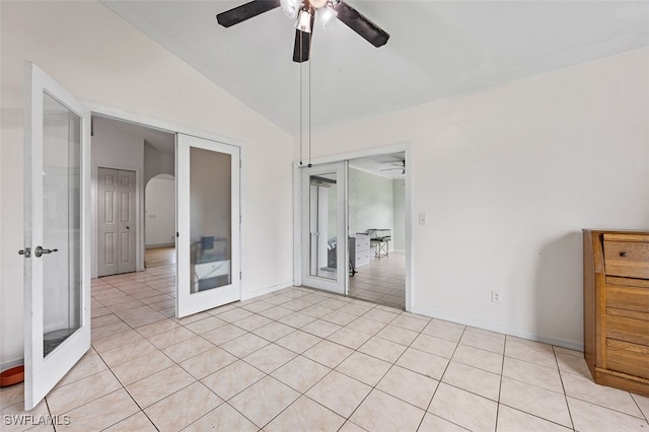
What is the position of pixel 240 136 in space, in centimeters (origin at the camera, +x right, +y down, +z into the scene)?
(-120, -115, 364)

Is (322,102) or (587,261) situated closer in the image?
(587,261)

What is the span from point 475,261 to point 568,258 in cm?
76

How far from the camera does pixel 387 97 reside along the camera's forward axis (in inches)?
123

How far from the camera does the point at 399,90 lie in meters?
2.97

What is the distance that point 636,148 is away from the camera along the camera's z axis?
209 cm

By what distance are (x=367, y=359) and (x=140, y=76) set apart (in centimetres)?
364

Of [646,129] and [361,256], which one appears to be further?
[361,256]

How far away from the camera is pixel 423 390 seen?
1.80 meters

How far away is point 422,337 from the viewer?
259 cm

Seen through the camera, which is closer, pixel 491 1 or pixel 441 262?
pixel 491 1

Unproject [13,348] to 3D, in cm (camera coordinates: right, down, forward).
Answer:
(-254, 108, 206)

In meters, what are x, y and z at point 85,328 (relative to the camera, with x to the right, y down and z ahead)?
(-2.16, 1.01, 2.28)

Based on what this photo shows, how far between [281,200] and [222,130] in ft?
4.53

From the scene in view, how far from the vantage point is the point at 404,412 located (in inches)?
63.2

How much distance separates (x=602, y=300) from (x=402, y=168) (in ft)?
18.0

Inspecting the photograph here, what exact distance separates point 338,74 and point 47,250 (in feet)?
9.92

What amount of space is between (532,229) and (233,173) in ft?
11.7

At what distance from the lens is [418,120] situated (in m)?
3.16

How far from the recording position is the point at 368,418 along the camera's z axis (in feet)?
5.11

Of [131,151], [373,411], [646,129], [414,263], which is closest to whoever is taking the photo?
[373,411]

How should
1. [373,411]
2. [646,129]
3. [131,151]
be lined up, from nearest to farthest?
1. [373,411]
2. [646,129]
3. [131,151]

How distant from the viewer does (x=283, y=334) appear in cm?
266
